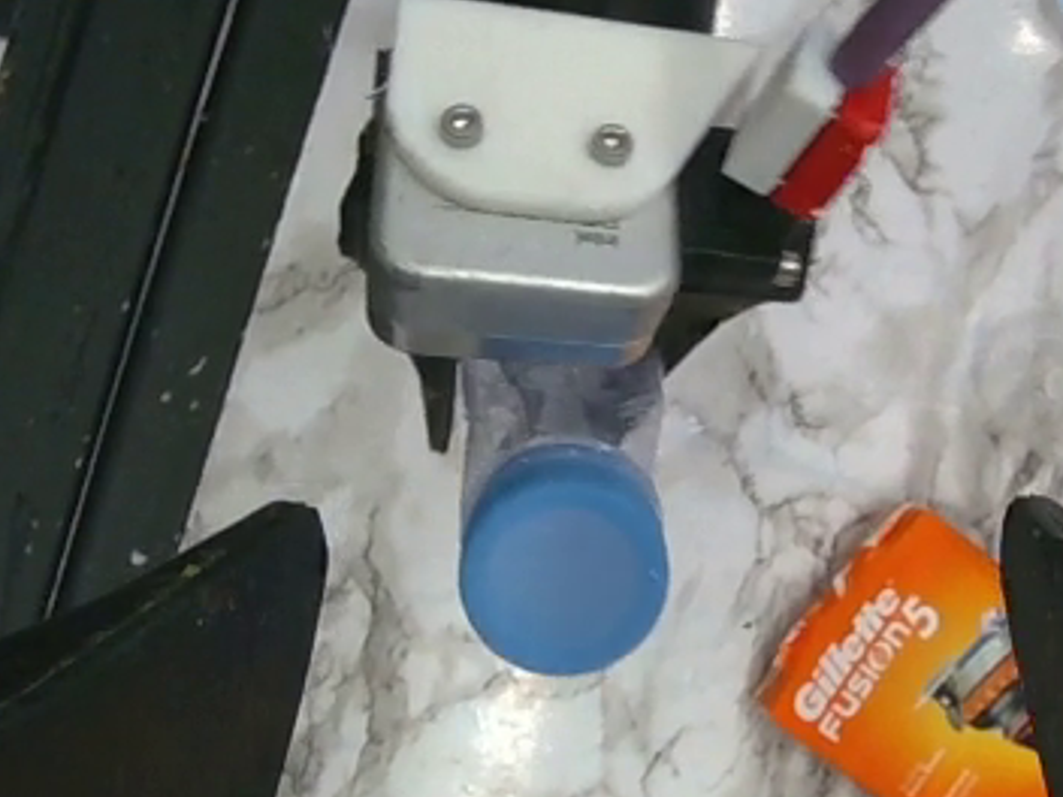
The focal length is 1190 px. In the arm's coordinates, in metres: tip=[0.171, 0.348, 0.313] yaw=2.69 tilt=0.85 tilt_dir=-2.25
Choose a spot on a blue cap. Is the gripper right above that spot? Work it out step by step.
Blue cap: pixel (566, 563)
Going straight down, the gripper lands at: (617, 494)
Offset right in the picture ≈ -0.008 m
Offset up in the picture ≈ -0.009 m
Picture right, in the arm's axes = (cos(yaw), sin(yaw)) = (cos(2.69), sin(2.69)) = (-0.900, 0.436)
Picture up, in the arm's axes = (-sin(yaw), cos(yaw)) = (-0.436, -0.900)
Move = offset right · picture right + offset up · picture up = -0.008 · (-0.900, 0.436) + (-0.009) · (-0.436, -0.900) = (0.011, 0.005) m
Goal = tip + move = (0.171, 0.348) + (0.011, 0.005) = (0.182, 0.353) m
Length of the move = √(0.011² + 0.005²) = 0.012 m
Lined up (within 0.02 m)? 0.012 < 0.02, so yes
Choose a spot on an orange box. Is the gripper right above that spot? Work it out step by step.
Orange box: pixel (895, 680)
Going straight down, the gripper lands at: (617, 494)
Offset right in the picture ≈ 0.147 m
Offset up in the picture ≈ -0.115 m
Picture right, in the arm's axes = (cos(yaw), sin(yaw)) = (cos(2.69), sin(2.69)) = (-0.900, 0.436)
Picture up, in the arm's axes = (-sin(yaw), cos(yaw)) = (-0.436, -0.900)
Move = offset right · picture right + offset up · picture up = 0.147 · (-0.900, 0.436) + (-0.115) · (-0.436, -0.900) = (-0.082, 0.168) m
Goal = tip + move = (0.171, 0.348) + (-0.082, 0.168) = (0.089, 0.516) m
Length of the move = √((-0.082)² + 0.168²) = 0.187 m
Lined up (within 0.02 m)? 0.187 ≥ 0.02, so no
